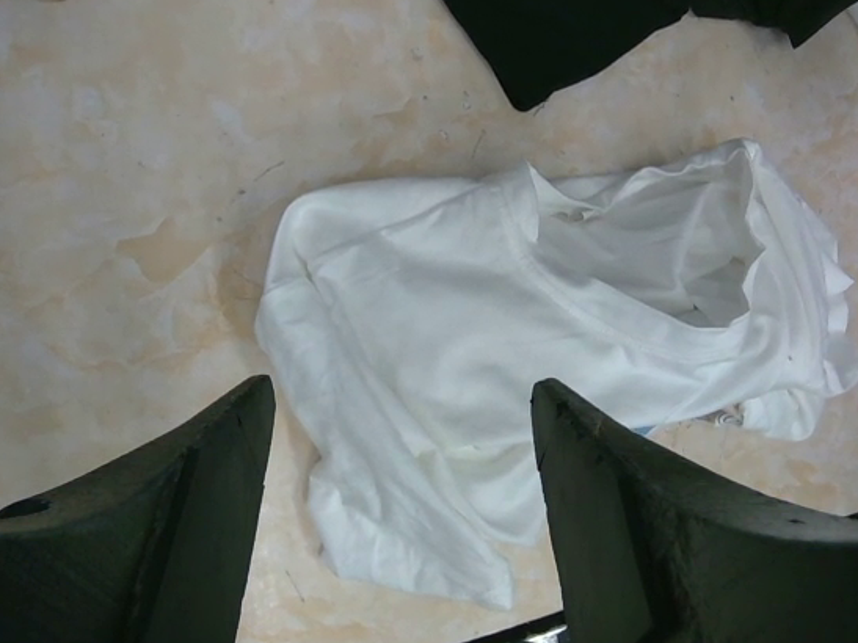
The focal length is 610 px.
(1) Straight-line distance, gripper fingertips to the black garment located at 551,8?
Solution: 30.6 cm away.
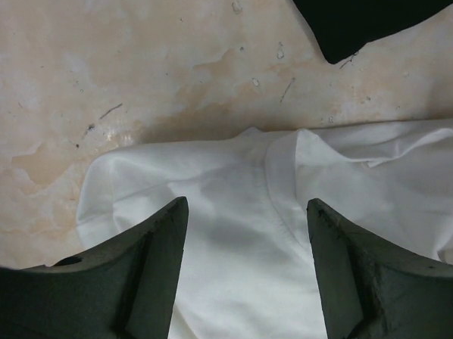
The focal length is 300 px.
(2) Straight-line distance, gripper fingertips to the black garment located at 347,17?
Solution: 13.3 cm away.
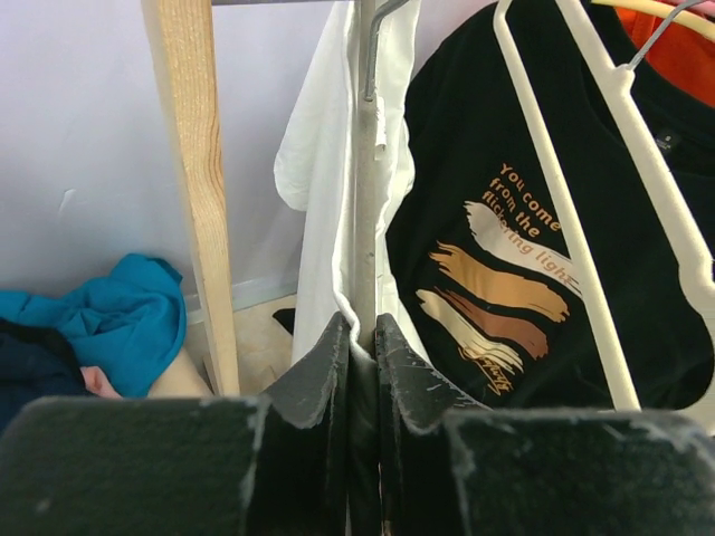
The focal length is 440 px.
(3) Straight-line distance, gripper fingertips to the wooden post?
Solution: 10.0 cm away.
